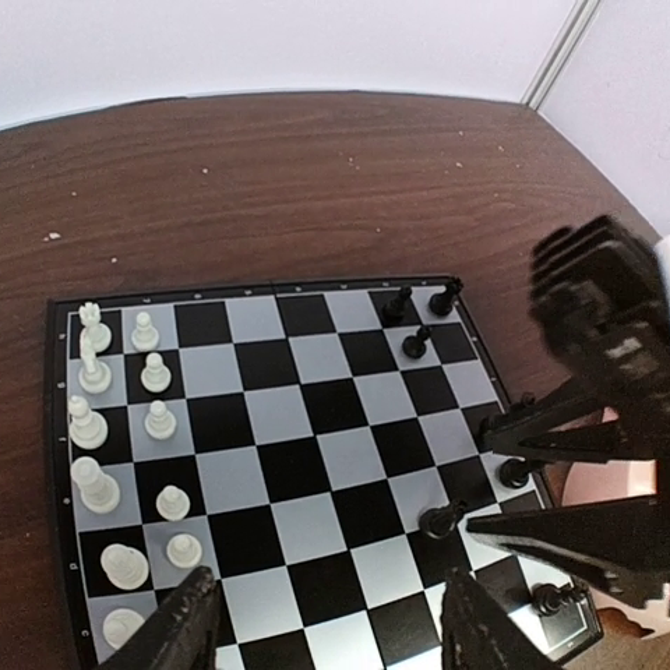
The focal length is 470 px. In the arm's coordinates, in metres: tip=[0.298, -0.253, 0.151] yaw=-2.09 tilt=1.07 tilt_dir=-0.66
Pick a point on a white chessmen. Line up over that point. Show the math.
White chessmen: pixel (101, 494)
Going straight down, the gripper lands at: (264, 617)
Error right in the picture ≈ -0.080 m
Error up in the picture ≈ 0.045 m
Picture right, in the arm's axes = (cos(yaw), sin(yaw)) = (cos(-2.09), sin(-2.09)) = (-0.496, -0.868)
Picture up, in the arm's axes = (-sin(yaw), cos(yaw)) = (0.868, -0.496)
Move = error right · picture right + error up · picture up = -0.080 · (-0.496, -0.868) + 0.045 · (0.868, -0.496) = (0.079, 0.047) m
Target = tip + move = (0.298, -0.253) + (0.079, 0.047) = (0.377, -0.206) m
Length of the move = √(0.079² + 0.047²) = 0.092 m
Lined up before the move (within 0.02 m)? 0.092 ≥ 0.02, so no
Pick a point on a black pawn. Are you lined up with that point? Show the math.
Black pawn: pixel (443, 300)
Going straight down, the gripper lands at: (264, 617)
Error right in the picture ≈ 0.107 m
Error up in the picture ≈ 0.203 m
Picture right, in the arm's axes = (cos(yaw), sin(yaw)) = (cos(-2.09), sin(-2.09)) = (-0.496, -0.868)
Picture up, in the arm's axes = (-sin(yaw), cos(yaw)) = (0.868, -0.496)
Move = error right · picture right + error up · picture up = 0.107 · (-0.496, -0.868) + 0.203 · (0.868, -0.496) = (0.123, -0.194) m
Target = tip + move = (0.298, -0.253) + (0.123, -0.194) = (0.421, -0.447) m
Length of the move = √(0.123² + (-0.194)²) = 0.230 m
Lined up (within 0.02 m)? 0.230 ≥ 0.02, so no
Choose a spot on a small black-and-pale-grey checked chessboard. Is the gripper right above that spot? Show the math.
Small black-and-pale-grey checked chessboard: pixel (311, 447)
Going straight down, the gripper lands at: (264, 617)
Error right in the picture ≈ 0.019 m
Error up in the picture ≈ 0.089 m
Picture right, in the arm's axes = (cos(yaw), sin(yaw)) = (cos(-2.09), sin(-2.09)) = (-0.496, -0.868)
Picture up, in the arm's axes = (-sin(yaw), cos(yaw)) = (0.868, -0.496)
Move = error right · picture right + error up · picture up = 0.019 · (-0.496, -0.868) + 0.089 · (0.868, -0.496) = (0.068, -0.061) m
Target = tip + move = (0.298, -0.253) + (0.068, -0.061) = (0.366, -0.314) m
Length of the move = √(0.068² + (-0.061)²) = 0.091 m
Lined up (within 0.02 m)? 0.091 ≥ 0.02, so no
